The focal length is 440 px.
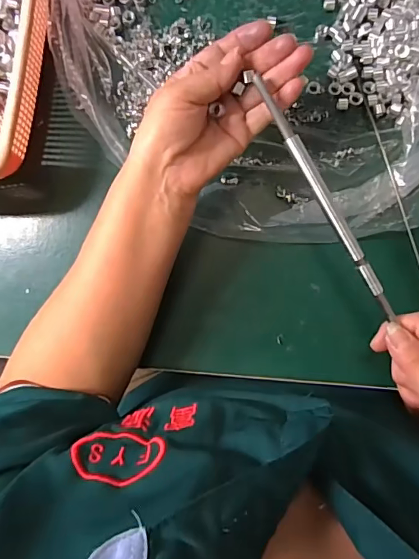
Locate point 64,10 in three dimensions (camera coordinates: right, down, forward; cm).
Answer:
(-13.4, -25.3, 38.3)

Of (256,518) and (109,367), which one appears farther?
(109,367)

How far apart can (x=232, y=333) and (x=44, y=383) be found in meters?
0.159

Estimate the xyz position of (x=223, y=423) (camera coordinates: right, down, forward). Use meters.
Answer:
(0.009, 0.078, 0.262)

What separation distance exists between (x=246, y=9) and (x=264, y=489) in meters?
0.406

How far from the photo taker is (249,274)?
0.406m

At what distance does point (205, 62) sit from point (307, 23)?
0.482 feet

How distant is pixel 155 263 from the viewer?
34.2cm

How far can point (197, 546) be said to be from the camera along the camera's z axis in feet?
0.597

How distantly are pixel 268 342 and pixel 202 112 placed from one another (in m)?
0.211

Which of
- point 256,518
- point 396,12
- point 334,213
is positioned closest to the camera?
point 256,518

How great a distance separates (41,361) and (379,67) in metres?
0.383

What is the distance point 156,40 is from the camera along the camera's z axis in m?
0.400

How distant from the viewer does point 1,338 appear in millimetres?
425

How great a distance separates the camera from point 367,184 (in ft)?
1.255

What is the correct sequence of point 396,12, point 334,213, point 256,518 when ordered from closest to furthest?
point 256,518
point 334,213
point 396,12

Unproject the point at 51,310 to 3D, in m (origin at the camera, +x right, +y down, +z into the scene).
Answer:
(-0.122, 0.019, 0.354)

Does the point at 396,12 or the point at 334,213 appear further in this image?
the point at 396,12

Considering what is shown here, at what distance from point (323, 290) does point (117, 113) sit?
10.09 inches

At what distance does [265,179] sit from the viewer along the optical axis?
397 millimetres

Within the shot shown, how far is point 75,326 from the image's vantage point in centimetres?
34.3

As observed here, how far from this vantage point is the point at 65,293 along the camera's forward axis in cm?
34.7

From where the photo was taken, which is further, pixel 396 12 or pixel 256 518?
pixel 396 12
